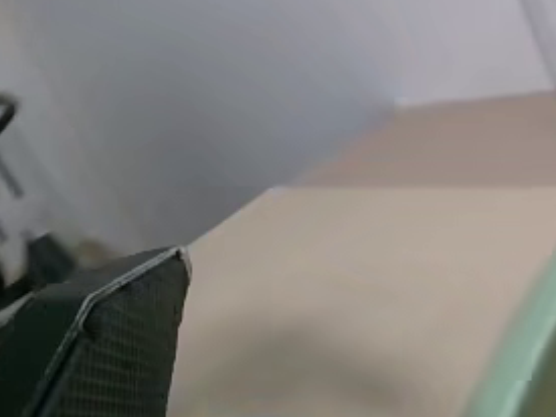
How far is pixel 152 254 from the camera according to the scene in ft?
0.314

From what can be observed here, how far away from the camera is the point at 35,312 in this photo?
78 millimetres

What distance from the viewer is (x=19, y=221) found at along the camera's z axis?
1.187 ft

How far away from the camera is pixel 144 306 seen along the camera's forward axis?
0.088 meters

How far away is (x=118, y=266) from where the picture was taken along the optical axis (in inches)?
3.56

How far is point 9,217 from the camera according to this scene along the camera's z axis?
0.361 meters

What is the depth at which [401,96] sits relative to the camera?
0.920m
